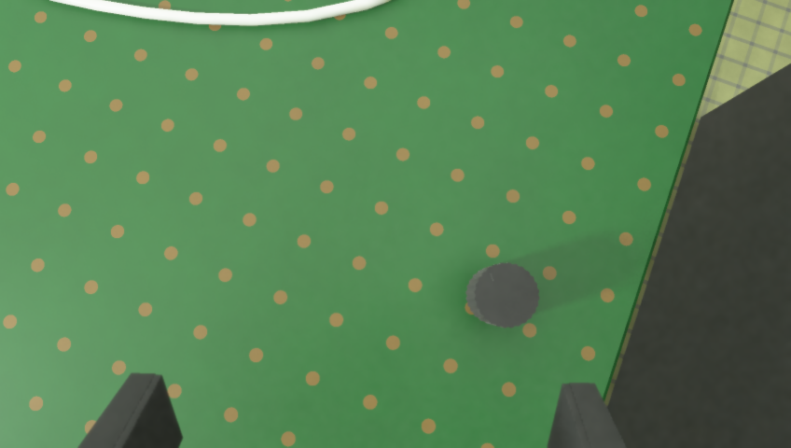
(1) How far from the tips of my gripper is the cap?
Solution: About 3.1 inches.
(2) To point my fingers straight at the point at (502, 119), up or down in my image?
Solution: Up.
(3) need to line up on the point at (423, 84), how much each way
Solution: Right by 0.6 inches, then up by 1.5 inches.
(4) How far left or right should I steer the arm to line up with the point at (502, 119)?
Solution: Right by 1.9 inches.
(5) Where is the point at (593, 316) left-right relative to the gripper fingers, and how far?
Solution: Right by 3.3 inches.
(6) How much further along its pointing direction must the tool tip go to reach the level of the point at (502, 119)?
Solution: About 5.1 inches.
(7) would 6 inches of forward travel leave the gripper short of the point at (593, 316)
Solution: No.
